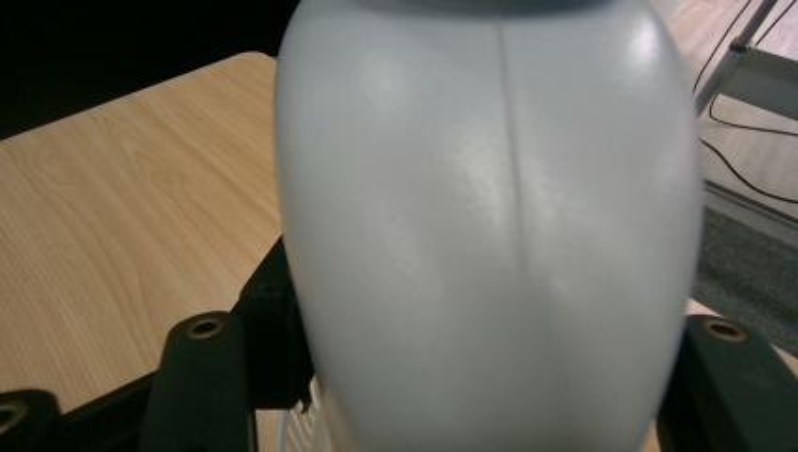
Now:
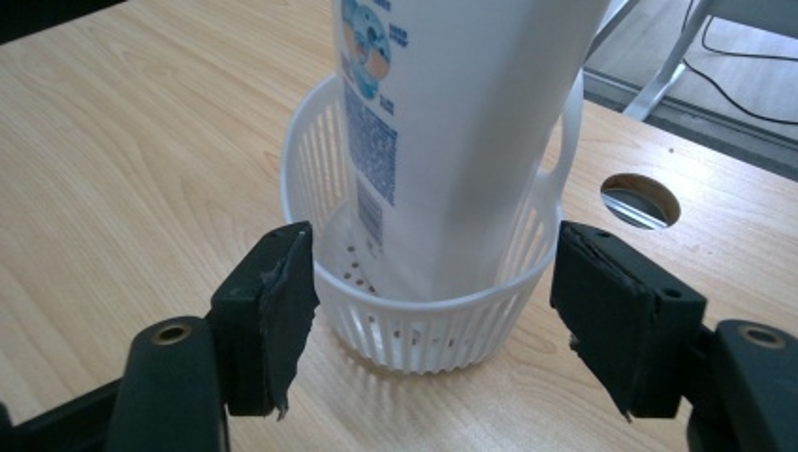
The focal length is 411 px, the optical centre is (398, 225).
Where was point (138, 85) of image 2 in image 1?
[144, 194]
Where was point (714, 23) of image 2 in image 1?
[720, 96]
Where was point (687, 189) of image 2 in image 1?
hidden
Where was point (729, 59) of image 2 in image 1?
[735, 131]
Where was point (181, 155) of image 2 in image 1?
[180, 288]
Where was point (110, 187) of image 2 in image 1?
[103, 325]
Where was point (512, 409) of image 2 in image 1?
out of view
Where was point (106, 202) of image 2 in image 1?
[97, 344]
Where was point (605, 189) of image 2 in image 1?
hidden
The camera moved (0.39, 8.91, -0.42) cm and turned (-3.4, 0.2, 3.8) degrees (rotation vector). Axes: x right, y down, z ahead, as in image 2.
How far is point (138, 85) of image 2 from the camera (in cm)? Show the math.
Match in image 1: (144, 194)
Lens distortion: small
Corrected for the turn = (144, 194) rotated by (3.4, -0.2, -3.8) degrees = (138, 186)
Shift in y = 186 - 85 = 101 px
Pixels from centre = 186 - 225 = -39 px
Depth = (focal length * move down - pixels from centre * move ahead) / shift = (411 * 8.91 - (-39) * (-0.42)) / 101 = (3662.01 - 16.38) / 101 = 3645.63 / 101 = 36.1 cm
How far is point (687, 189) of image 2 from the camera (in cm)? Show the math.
Match in image 1: hidden, so can't triangulate
Estimated depth: about 27.6 cm
